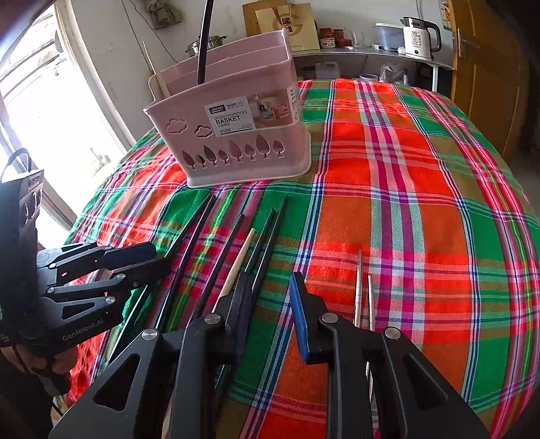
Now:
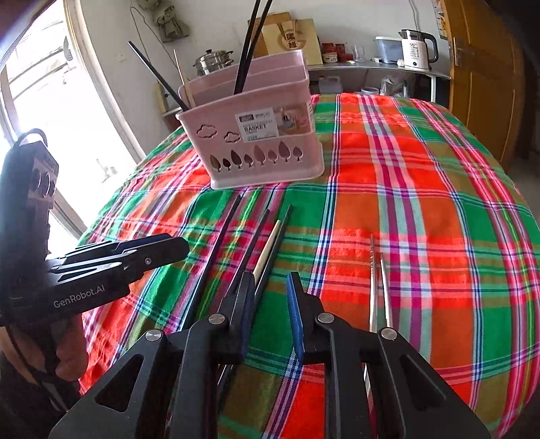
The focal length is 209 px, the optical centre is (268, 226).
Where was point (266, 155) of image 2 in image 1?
[242, 151]
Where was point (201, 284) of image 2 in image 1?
[170, 299]
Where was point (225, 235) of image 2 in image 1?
[196, 243]
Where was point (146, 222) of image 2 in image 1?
[122, 223]
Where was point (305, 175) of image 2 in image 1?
[288, 172]
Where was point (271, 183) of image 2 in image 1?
[250, 181]
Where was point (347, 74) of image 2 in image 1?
[345, 60]
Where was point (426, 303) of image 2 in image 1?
[417, 337]
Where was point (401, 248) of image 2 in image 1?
[394, 269]
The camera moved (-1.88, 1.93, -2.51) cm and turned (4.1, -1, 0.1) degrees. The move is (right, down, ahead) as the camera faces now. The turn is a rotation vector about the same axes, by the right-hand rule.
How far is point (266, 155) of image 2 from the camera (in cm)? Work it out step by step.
In image 1: (242, 151)
Lens distortion: small
With the camera's turn undone = (242, 151) rotated by (-4.1, 1, -0.1) degrees = (246, 168)
Disparity in x = 246 - 266 = -20 px
Pixels from centre = 246 - 268 = -22 px
Depth = (focal length * move right - pixels from centre * move ahead) / disparity = (209 * (-1.88) - (-22) * (-2.51)) / (-20) = (-392.92 - 55.22) / (-20) = -448.14 / (-20) = 22.4 cm
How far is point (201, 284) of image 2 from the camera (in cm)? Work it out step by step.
In image 1: (170, 299)
Lens distortion: too large to triangulate
Depth ~ 16.9 cm
